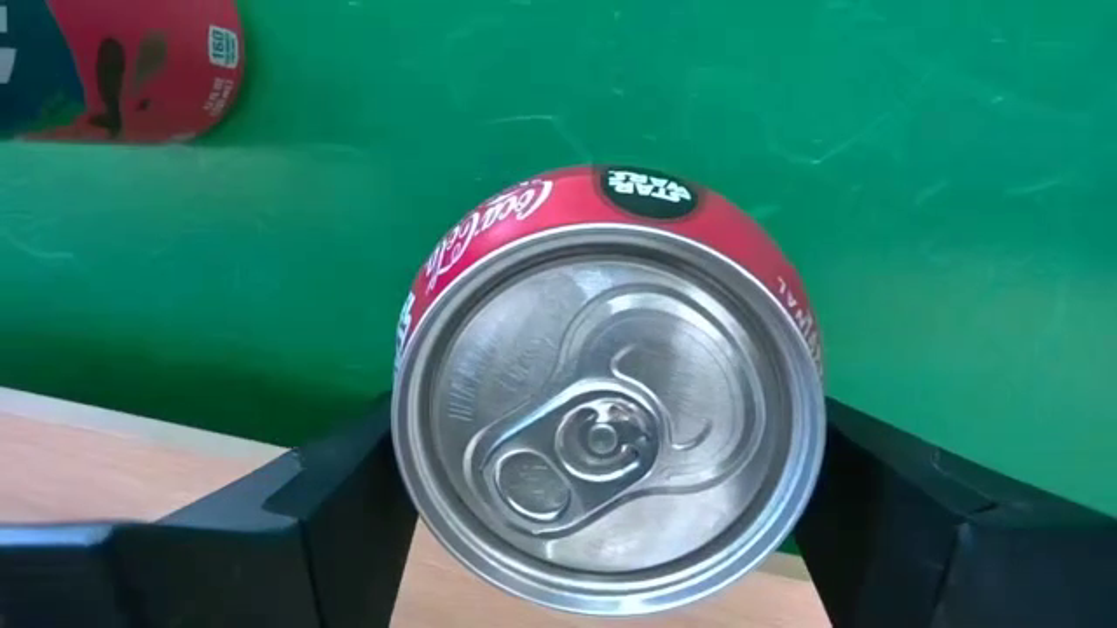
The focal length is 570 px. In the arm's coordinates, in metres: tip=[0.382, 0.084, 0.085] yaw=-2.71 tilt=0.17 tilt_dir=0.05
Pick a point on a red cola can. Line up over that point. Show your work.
Red cola can: at (611, 419)
Where the gripper would land: (611, 410)
Error right in the image ~ 0.002 m
Error up in the image ~ 0.016 m
Image right, in the arm's axes = (cos(yaw), sin(yaw)) = (cos(-2.71), sin(-2.71)) = (-0.908, -0.418)
Image up, in the arm's axes = (-sin(yaw), cos(yaw)) = (0.418, -0.908)
Move = error right * image right + error up * image up = 0.002 * (-0.908, -0.418) + 0.016 * (0.418, -0.908) = (0.005, -0.015) m
Target = tip + move = (0.382, 0.084) + (0.005, -0.015) = (0.387, 0.069) m
Length of the move = sqrt(0.005**2 + (-0.015)**2) = 0.016 m
Lined up already (within 0.02 m)? 0.016 < 0.02, so yes
